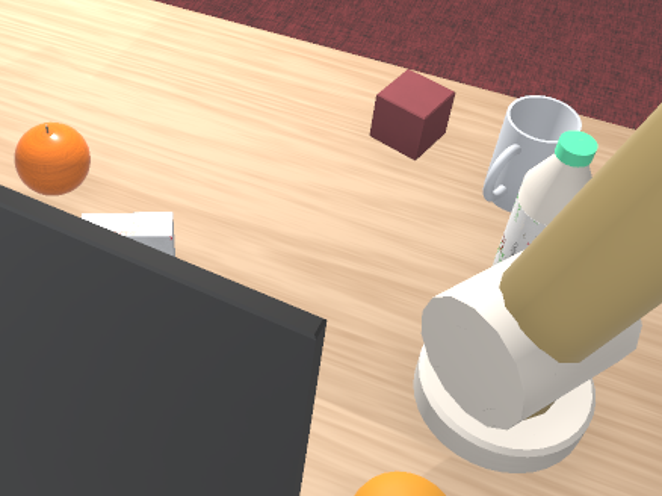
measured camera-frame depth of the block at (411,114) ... 35 inches.
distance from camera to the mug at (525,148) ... 33 inches.
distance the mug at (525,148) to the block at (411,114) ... 5 inches.
